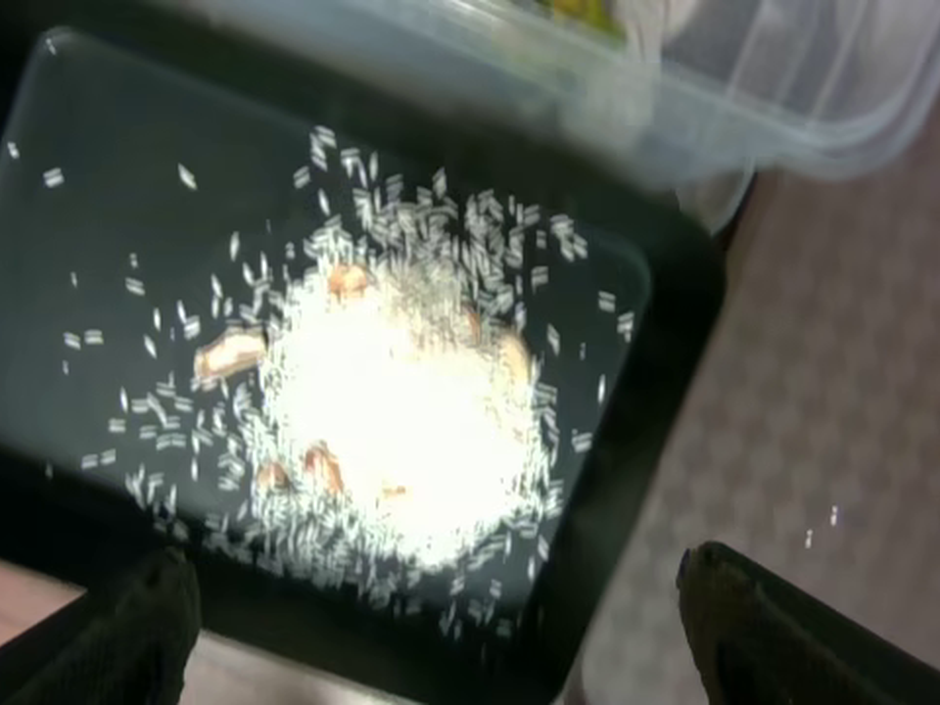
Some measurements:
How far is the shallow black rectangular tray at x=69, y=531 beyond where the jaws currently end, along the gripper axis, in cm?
roughly 11.5 cm

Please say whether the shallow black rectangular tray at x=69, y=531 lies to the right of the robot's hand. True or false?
false

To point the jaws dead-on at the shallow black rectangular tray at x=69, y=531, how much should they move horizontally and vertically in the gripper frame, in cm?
left 13.8 cm and down 9.4 cm

